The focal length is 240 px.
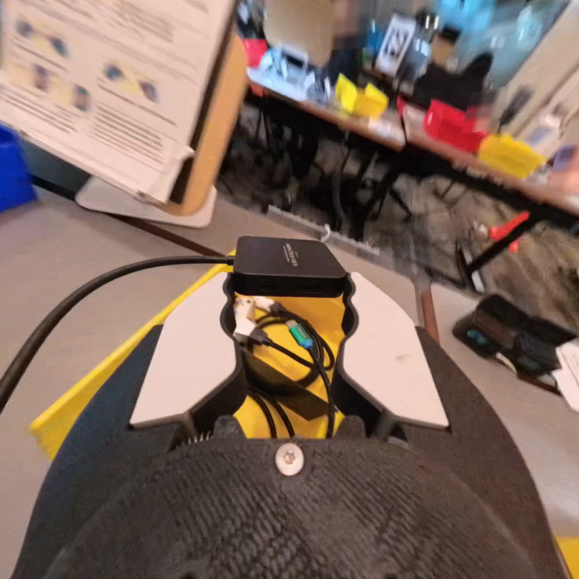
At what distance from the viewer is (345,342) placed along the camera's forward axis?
8.3cm

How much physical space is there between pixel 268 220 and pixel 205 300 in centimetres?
48.1

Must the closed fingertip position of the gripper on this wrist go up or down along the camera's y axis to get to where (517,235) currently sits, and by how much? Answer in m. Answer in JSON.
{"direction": "up", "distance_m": 0.374}

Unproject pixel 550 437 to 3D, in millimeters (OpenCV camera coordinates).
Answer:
(413, 234, 384)

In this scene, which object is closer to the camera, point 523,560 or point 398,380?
point 523,560

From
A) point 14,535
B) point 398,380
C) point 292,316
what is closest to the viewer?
point 398,380

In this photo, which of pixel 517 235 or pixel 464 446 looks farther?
pixel 517 235

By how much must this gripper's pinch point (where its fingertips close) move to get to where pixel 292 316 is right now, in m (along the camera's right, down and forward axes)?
(0.005, 0.050, 0.238)

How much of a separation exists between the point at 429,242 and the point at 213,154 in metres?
2.333

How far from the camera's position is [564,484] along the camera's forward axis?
0.342 meters

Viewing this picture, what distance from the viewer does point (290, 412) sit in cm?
31.0

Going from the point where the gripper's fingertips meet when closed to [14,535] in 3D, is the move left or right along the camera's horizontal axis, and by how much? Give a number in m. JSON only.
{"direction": "left", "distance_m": 0.224}

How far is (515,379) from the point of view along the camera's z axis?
1.448 ft

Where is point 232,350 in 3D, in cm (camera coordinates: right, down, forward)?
(-1.9, 2.0, 7.9)

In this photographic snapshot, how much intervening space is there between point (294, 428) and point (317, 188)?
2.126 meters

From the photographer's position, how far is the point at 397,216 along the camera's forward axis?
233.7 centimetres

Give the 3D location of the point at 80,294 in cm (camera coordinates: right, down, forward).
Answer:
(-10.6, 0.2, 12.3)

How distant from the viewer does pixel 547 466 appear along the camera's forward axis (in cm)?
35.2

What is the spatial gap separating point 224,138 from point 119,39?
169 millimetres

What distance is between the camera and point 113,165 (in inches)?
13.18

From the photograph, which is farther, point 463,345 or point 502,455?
point 463,345

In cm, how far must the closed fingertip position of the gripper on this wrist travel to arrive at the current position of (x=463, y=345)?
46.6

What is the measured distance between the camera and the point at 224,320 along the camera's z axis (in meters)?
0.094

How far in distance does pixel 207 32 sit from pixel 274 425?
0.468m

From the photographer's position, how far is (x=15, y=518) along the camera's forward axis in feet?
0.663

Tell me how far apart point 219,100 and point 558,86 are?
782.8 cm

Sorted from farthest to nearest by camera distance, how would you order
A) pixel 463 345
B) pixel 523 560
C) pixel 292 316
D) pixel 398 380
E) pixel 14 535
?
pixel 463 345 → pixel 292 316 → pixel 14 535 → pixel 398 380 → pixel 523 560
